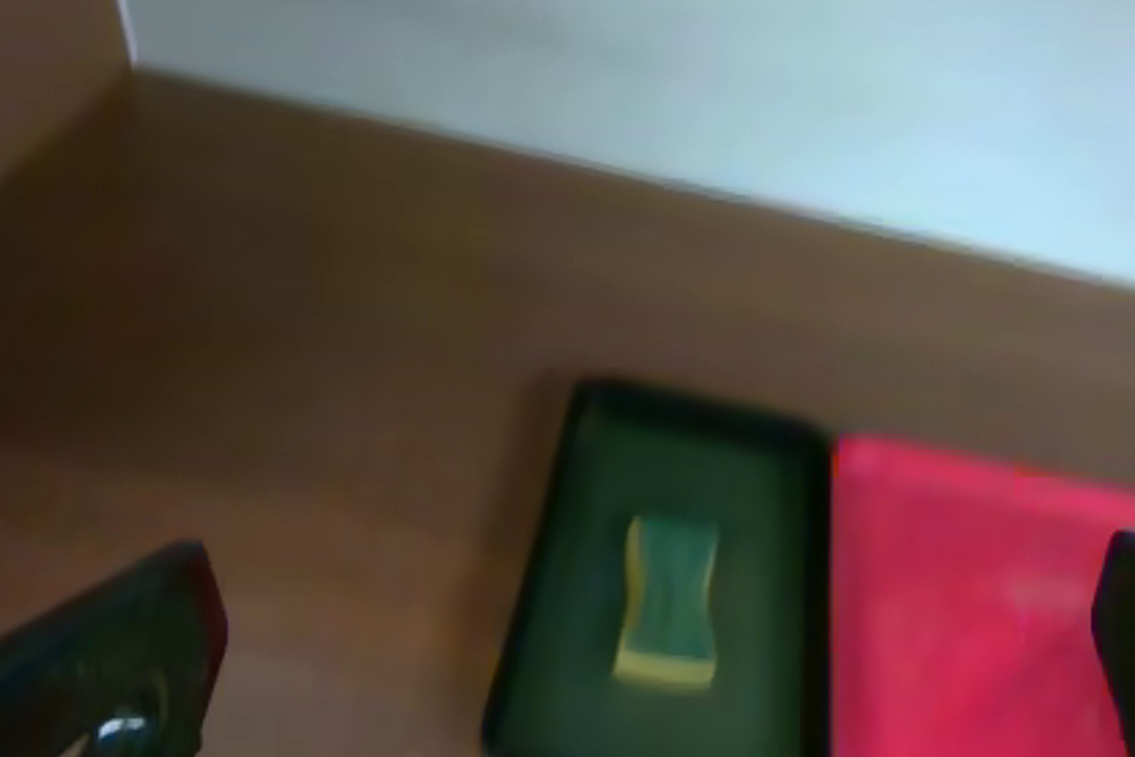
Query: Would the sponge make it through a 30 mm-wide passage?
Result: No.
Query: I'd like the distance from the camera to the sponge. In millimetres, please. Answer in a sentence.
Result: It's roughly 508 mm from the lens.
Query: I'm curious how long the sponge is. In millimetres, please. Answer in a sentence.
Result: I'd say 98 mm.
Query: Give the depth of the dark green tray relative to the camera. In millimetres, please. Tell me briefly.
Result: 638 mm, roughly.
